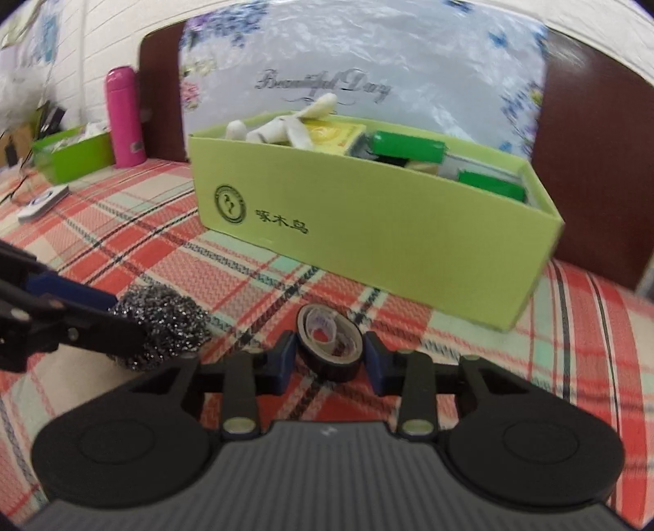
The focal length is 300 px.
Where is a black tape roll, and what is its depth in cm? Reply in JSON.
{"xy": [330, 346], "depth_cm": 13.8}
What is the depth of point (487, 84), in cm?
22.7
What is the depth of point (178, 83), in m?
0.380
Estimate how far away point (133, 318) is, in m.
0.120
